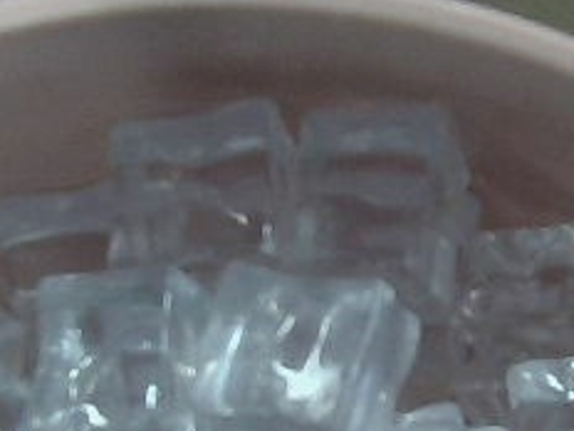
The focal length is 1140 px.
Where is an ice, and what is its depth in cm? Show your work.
Location: (300, 352)
Opposite edges: (204, 341), (407, 373)
Span in the image = sqrt((407 - 204)^2 + (373 - 341)^2) = 206 px
Actual span: about 2.8 cm
Depth = focal length * actual span / span in the image = 1140 * 2.8 / 206 = 15.5 cm
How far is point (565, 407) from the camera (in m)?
0.17
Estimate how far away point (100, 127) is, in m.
0.15
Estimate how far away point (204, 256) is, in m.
0.16
